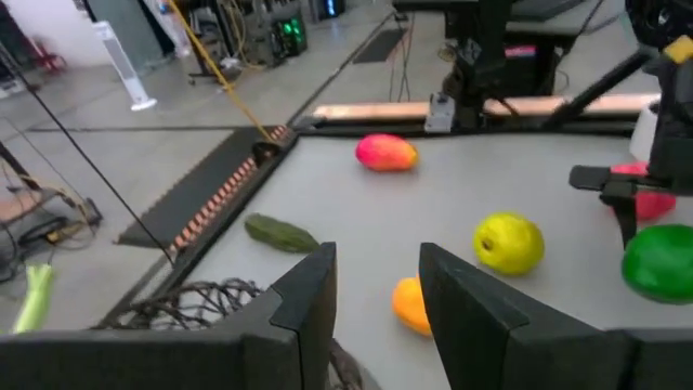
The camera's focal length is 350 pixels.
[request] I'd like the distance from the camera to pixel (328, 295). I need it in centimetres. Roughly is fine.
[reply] 8 centimetres
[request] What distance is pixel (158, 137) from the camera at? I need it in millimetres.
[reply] 3275 millimetres
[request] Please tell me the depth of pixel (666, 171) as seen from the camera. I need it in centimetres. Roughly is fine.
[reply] 30 centimetres
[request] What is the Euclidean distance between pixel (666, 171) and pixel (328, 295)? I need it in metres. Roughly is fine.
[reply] 0.35 metres
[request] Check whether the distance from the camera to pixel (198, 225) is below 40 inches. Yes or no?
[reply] no
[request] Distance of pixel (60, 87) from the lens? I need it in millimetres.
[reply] 5210 millimetres
